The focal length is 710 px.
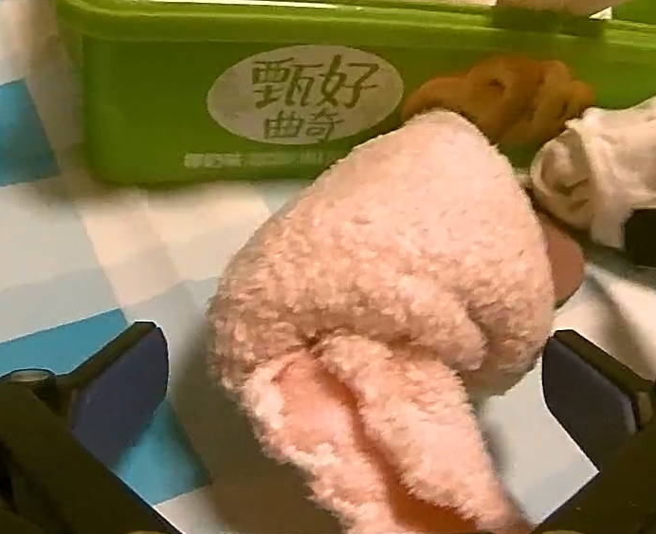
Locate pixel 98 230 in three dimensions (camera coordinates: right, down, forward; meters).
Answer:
(-0.067, -0.010, 0.199)

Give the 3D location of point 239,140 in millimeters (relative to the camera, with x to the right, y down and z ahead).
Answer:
(-26, -37, 206)

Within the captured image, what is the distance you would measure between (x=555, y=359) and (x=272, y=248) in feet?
0.19

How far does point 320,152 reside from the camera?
0.22 meters

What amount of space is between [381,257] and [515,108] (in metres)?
0.12

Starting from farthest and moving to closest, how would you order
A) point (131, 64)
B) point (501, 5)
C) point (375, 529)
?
point (501, 5), point (131, 64), point (375, 529)

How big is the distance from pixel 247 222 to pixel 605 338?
0.379 feet

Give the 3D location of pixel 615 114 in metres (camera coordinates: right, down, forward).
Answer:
(0.096, -0.049, 0.219)

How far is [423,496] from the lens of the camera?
11.9 centimetres

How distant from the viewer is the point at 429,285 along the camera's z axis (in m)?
0.13

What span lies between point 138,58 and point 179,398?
8.6 centimetres

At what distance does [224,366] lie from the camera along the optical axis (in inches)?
5.29

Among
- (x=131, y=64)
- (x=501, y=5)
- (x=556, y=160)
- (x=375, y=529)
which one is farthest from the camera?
(x=556, y=160)

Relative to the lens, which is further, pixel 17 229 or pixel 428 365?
pixel 17 229

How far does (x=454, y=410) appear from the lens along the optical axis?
0.13m

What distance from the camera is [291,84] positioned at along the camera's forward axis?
0.20 meters

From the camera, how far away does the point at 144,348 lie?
12.8 cm

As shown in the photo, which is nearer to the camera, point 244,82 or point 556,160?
point 244,82

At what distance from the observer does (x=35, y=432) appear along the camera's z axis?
0.09 m

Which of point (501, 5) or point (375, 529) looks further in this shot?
point (501, 5)

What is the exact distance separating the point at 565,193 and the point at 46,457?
192 mm

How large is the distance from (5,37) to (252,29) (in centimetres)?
13.9

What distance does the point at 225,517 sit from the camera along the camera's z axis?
150 millimetres
